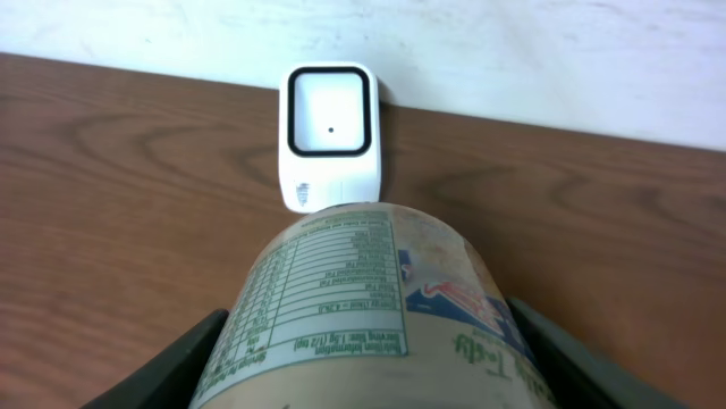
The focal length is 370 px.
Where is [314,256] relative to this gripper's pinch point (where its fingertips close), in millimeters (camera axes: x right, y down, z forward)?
(-10, -23, -14)

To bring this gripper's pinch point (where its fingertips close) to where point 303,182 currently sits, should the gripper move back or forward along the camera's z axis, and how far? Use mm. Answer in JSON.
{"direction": "forward", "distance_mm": 225}

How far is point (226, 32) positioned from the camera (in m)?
0.383

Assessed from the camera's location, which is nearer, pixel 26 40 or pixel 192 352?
pixel 192 352

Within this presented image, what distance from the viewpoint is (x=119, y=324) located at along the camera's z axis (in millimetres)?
309

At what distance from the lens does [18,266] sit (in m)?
0.331

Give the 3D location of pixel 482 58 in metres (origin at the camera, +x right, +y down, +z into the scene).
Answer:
(0.121, -0.143, 0.362)

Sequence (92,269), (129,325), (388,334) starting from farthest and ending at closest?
(92,269), (129,325), (388,334)

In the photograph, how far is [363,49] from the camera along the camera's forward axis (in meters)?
0.376

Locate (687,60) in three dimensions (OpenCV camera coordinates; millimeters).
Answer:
(298, -129, 331)

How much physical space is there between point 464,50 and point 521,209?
167mm

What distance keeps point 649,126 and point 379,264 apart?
18.22 inches

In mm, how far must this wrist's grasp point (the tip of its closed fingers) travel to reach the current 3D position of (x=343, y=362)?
39

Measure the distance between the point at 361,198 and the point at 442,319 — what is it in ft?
0.896

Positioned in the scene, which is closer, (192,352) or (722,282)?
(192,352)

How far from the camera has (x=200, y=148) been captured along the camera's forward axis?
0.398m

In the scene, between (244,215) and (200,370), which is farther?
(244,215)

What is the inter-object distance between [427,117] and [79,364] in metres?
0.402

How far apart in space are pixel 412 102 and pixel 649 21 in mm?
222

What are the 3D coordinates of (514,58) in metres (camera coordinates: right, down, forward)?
(0.151, -0.141, 0.357)

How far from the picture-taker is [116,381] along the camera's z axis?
28.8 cm

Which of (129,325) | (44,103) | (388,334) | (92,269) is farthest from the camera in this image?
(44,103)

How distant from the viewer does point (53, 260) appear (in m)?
0.334

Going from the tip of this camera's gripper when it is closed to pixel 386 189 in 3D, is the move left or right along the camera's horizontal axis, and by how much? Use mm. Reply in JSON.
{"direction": "right", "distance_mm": 27}

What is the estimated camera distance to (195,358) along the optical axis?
2.69 inches

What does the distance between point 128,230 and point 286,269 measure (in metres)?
0.339

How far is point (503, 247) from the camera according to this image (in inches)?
13.83
